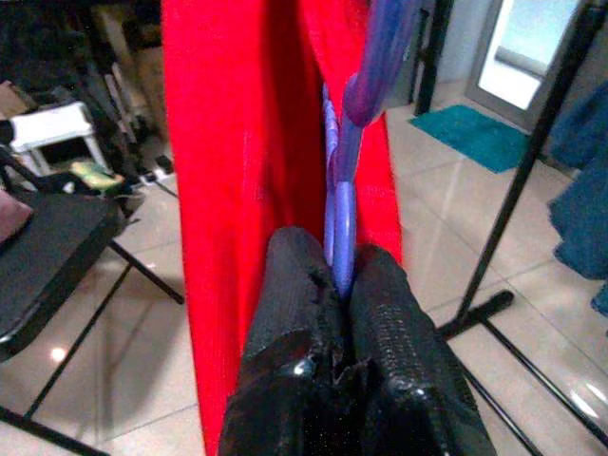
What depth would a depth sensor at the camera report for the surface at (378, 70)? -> ~61 mm
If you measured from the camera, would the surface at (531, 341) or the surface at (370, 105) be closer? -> the surface at (370, 105)
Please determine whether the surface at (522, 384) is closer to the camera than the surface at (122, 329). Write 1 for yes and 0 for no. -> 1
